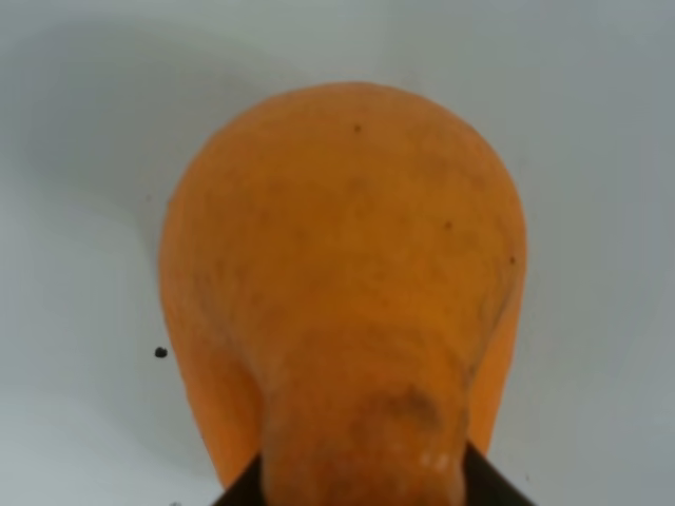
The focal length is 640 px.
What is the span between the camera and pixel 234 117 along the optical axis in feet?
0.451

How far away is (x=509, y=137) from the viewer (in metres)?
0.142

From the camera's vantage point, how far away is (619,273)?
5.79 inches

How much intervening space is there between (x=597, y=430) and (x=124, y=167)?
123 millimetres

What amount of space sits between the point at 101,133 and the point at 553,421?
0.395 feet

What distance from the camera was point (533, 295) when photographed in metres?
0.147

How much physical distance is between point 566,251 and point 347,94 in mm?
61

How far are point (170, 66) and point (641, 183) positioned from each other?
0.350ft

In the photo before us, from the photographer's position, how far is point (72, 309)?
14.1 centimetres

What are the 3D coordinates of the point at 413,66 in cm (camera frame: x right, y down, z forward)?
(1.5, -4.1, 13.9)

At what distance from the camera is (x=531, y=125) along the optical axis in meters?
0.142

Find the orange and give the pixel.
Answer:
(338, 265)

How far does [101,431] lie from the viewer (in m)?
0.145

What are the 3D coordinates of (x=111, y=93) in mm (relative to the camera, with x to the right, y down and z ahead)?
(-49, -35, 136)

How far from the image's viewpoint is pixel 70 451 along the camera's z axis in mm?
145
